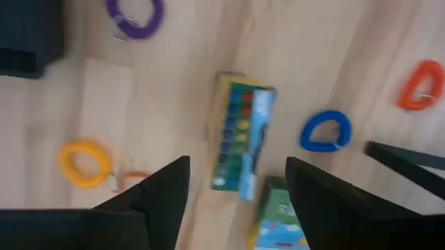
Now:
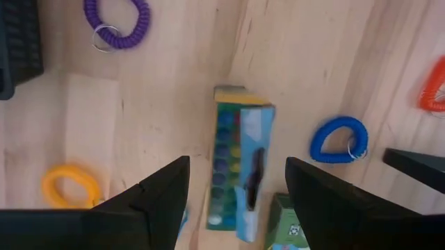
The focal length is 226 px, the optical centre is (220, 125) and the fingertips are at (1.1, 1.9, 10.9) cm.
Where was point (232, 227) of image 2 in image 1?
[234, 188]
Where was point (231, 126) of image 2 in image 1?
[240, 103]
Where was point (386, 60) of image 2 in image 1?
[372, 62]
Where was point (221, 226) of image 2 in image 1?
[224, 187]
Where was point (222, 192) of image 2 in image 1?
[226, 158]
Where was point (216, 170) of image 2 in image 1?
[224, 138]
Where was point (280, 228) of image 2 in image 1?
[269, 206]
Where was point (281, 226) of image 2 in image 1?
[270, 204]
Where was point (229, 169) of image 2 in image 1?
[234, 139]
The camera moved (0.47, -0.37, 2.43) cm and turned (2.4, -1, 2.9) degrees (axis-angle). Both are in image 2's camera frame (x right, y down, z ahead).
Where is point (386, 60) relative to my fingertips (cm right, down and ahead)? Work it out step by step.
Match in image 1: (372, 62)
Lens distortion: small
Without the rotation = (372, 62) rotated by (-2.4, 1, -2.9) degrees = (373, 64)
Shift in x = 373 - 386 = -13 px
Pixels from centre = 373 - 220 = 153 px
Depth = (focal length * move right - pixels from centre * move ahead) / shift = (226 * 0.47 - 153 * 2.43) / (-13) = (106.22 - 371.79) / (-13) = -265.57 / (-13) = 20.4 cm
Right of the camera: about 15.2 cm
Down from the camera: about -6.0 cm
Offset = (right, down, depth) - fingertips = (15.2, -6.0, 20.4) - (1.1, 1.9, 10.9) = (14.1, -7.9, 9.5) cm
Is that point where the fingertips would close? no
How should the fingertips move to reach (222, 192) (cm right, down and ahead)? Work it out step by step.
Match in image 1: (226, 158)
Lens distortion: small, but the parallax is too slight for a reliable depth
Estimated depth: about 11.8 cm
Right of the camera = (x - centre x) * depth / focal length = (222 - 220) * 11.8 / 226 = 0.1 cm
Down from the camera = (y - centre y) * depth / focal length = (192 - 125) * 11.8 / 226 = 3.5 cm
Offset = (right, down, depth) - fingertips = (0.1, 3.5, 11.8) - (1.1, 1.9, 10.9) = (-1.0, 1.6, 0.9) cm
Is that point where the fingertips would close? no
